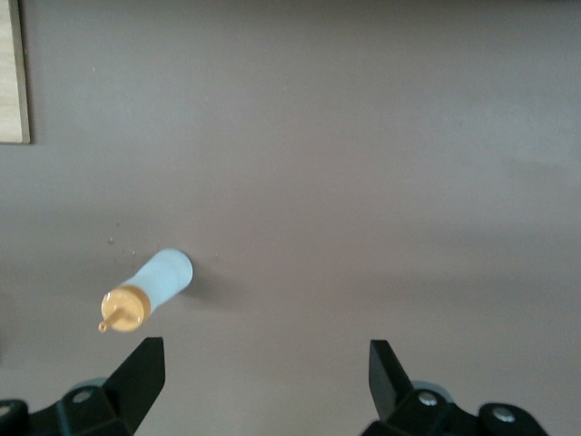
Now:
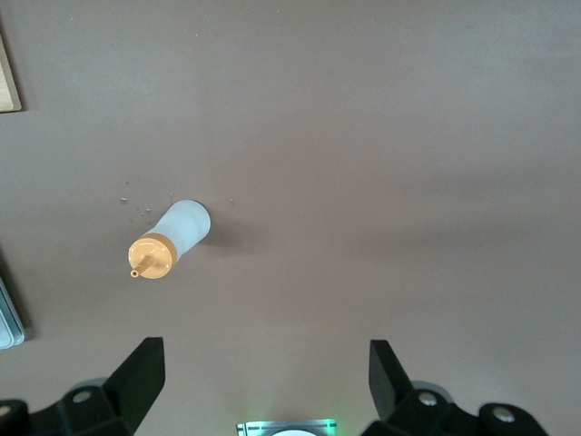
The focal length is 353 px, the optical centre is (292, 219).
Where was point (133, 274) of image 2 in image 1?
[101, 327]
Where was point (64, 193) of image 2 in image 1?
[55, 226]
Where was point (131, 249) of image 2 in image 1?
[106, 297]
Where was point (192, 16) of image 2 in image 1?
[204, 82]
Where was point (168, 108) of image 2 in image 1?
[168, 160]
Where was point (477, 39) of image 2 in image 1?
[468, 137]
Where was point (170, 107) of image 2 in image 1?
[170, 160]
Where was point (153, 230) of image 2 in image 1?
[132, 280]
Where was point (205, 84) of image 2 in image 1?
[207, 144]
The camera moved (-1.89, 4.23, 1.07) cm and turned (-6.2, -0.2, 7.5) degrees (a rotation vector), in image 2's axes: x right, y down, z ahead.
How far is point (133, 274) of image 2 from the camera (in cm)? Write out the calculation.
Same point in image 1: (101, 327)
Lens distortion: small
Corrected for the turn = (101, 327) rotated by (6.2, 0.2, -7.5) degrees = (121, 309)
Disparity in y = 309 - 274 = 35 px
Pixels from centre = 309 - 219 = 90 px
Depth = (focal length * move down - pixels from centre * move ahead) / disparity = (353 * 4.23 - 90 * 1.07) / 35 = (1493.19 - 96.3) / 35 = 1396.89 / 35 = 39.9 cm
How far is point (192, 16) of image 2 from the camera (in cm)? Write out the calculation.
Same point in image 1: (204, 82)
Lens distortion: small
Corrected for the turn = (204, 82) rotated by (6.2, 0.2, -7.5) degrees = (181, 50)
Disparity in y = 50 - 16 = 34 px
Pixels from centre = 50 - 219 = -169 px
Depth = (focal length * move down - pixels from centre * move ahead) / disparity = (353 * 4.23 - (-169) * 1.07) / 34 = (1493.19 - (-180.83)) / 34 = 1674.02 / 34 = 49.2 cm
